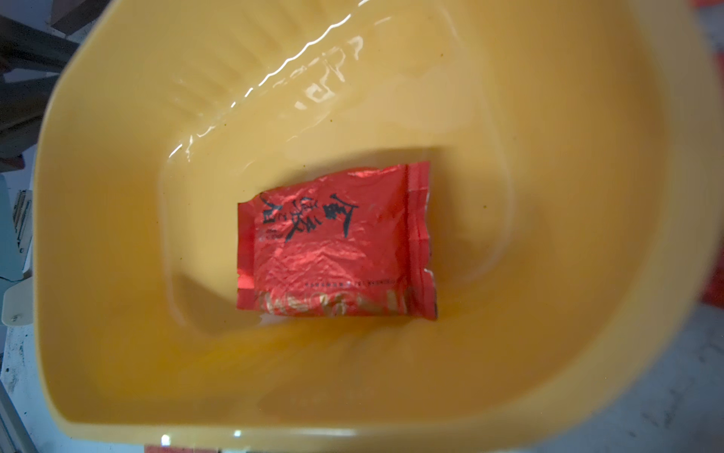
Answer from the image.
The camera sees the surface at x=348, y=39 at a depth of 13.2cm.
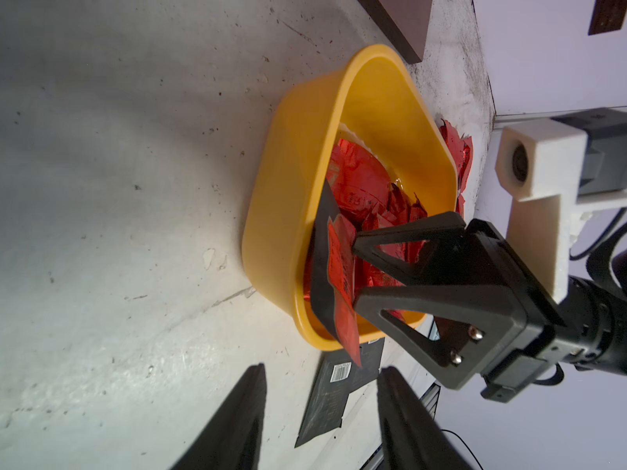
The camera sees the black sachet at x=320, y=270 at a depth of 12.3cm.
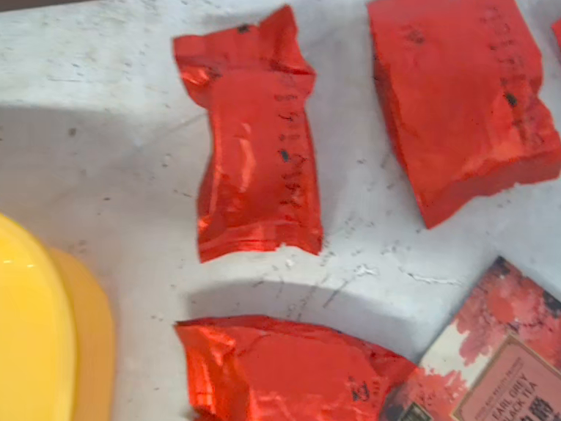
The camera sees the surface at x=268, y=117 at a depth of 19.1cm.
